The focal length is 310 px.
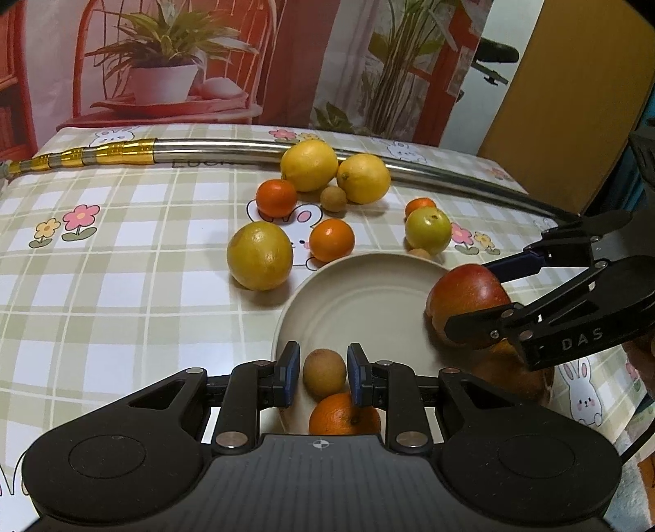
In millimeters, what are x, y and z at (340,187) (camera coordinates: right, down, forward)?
(19, -92, 303)

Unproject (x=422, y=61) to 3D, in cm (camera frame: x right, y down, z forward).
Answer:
(23.9, -51.3, 56.8)

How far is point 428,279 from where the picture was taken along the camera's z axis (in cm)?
24.5

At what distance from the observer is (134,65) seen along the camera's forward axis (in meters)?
0.401

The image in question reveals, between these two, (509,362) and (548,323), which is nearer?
(548,323)

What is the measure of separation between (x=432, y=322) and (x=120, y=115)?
66.9 centimetres

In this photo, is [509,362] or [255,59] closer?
[509,362]

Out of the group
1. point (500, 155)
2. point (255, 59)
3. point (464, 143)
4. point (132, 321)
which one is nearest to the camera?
point (132, 321)

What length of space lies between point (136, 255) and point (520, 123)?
767mm

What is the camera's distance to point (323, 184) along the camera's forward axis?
12.05 inches

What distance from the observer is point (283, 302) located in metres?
0.219

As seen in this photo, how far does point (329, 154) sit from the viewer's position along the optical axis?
297mm

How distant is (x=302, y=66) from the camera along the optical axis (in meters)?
0.533

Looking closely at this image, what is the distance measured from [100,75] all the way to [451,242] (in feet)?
2.243

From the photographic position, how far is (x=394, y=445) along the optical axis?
0.058m

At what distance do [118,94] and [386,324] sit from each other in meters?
0.643

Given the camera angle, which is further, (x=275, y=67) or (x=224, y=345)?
(x=275, y=67)

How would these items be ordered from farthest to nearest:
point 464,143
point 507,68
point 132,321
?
point 464,143
point 507,68
point 132,321

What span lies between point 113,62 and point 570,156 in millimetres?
988

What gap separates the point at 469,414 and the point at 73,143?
52.8 cm

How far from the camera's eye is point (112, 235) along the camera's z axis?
0.221 m

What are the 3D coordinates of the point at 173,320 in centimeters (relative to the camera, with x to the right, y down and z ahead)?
(-9.9, 2.9, 18.8)

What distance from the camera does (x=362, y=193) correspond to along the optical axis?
29.9 centimetres
